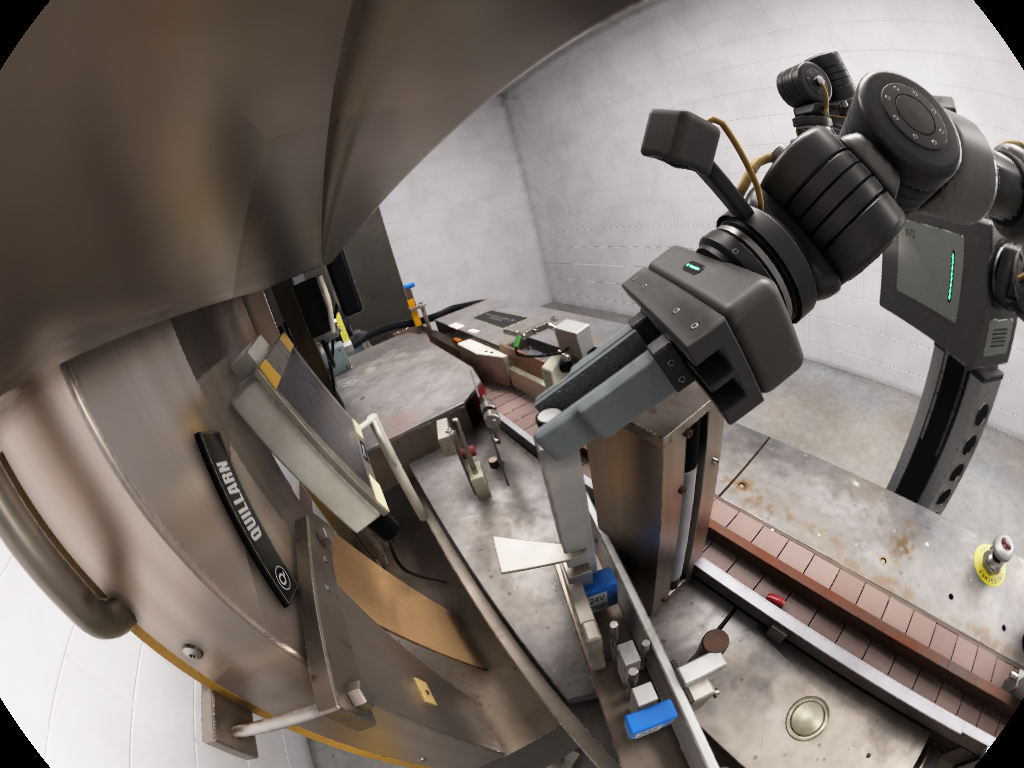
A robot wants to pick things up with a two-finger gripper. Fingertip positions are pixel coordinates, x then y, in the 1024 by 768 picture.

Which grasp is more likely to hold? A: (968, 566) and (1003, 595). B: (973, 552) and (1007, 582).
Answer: B

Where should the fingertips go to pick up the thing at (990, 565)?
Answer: [[975, 547], [1009, 573]]

